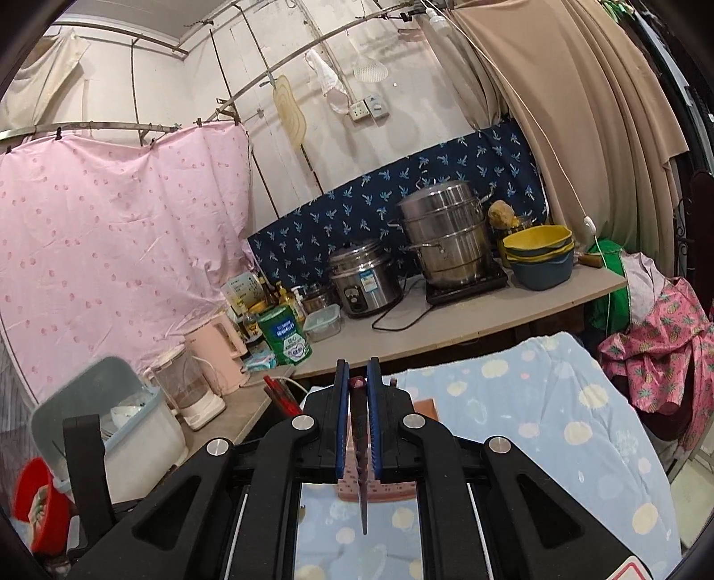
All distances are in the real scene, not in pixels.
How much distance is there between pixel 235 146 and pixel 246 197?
296mm

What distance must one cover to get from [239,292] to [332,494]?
109.5 cm

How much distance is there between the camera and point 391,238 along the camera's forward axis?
1.222 meters

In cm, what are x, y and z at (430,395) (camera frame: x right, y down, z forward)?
(15.0, 20.1, 54.4)

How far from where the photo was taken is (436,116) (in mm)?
1057

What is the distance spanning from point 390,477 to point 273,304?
1.278 meters

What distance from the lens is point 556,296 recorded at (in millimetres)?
624

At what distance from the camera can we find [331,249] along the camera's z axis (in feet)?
4.299

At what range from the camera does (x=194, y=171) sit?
1.027 meters

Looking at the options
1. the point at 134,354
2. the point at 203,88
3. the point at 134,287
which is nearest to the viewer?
the point at 134,354

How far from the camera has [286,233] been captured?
1.327m

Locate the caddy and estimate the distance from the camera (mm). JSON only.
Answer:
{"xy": [383, 491], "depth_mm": 332}

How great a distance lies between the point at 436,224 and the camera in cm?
79.6

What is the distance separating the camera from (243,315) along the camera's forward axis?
3.708ft

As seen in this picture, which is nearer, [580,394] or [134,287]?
[580,394]

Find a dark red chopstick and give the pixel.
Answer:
(362, 482)

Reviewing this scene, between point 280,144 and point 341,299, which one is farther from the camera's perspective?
point 280,144

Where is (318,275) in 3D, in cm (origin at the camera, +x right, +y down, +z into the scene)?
(-20.4, -12.6, 139.7)

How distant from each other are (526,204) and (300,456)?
117.1 centimetres
